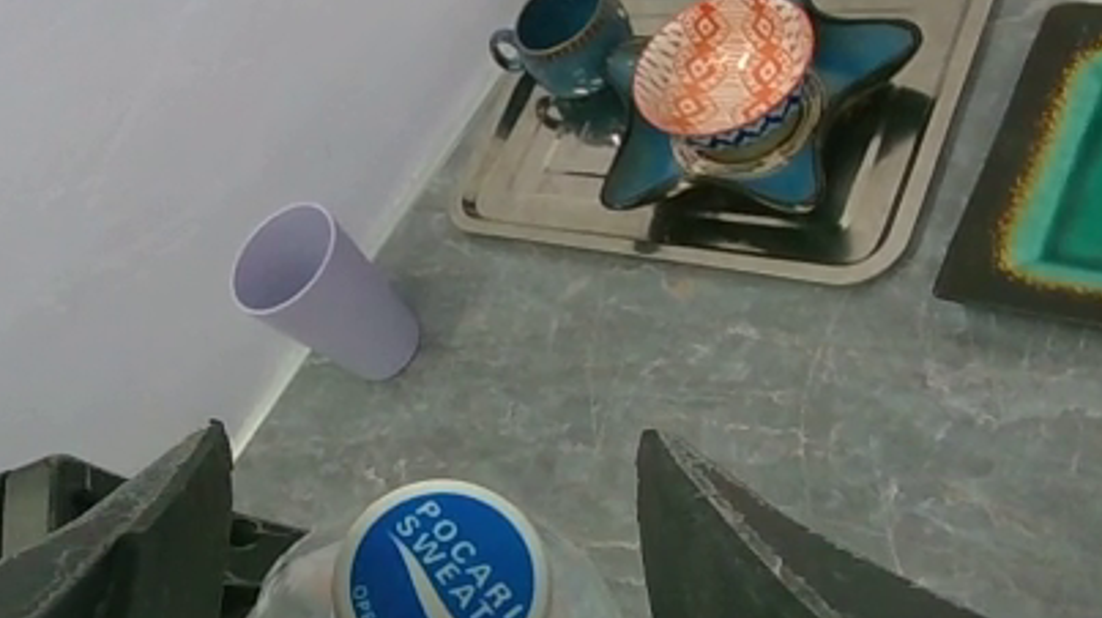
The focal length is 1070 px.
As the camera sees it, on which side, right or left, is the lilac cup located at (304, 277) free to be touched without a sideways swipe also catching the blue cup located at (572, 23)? left
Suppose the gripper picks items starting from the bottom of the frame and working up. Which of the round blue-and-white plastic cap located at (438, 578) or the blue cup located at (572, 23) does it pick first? the round blue-and-white plastic cap
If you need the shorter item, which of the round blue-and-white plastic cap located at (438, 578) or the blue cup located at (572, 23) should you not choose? the blue cup
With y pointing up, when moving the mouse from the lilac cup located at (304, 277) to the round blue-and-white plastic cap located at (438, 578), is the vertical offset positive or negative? negative
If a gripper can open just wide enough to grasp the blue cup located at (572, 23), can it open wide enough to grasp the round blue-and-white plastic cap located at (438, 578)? yes
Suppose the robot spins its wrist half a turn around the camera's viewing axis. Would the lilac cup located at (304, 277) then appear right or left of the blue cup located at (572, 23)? right
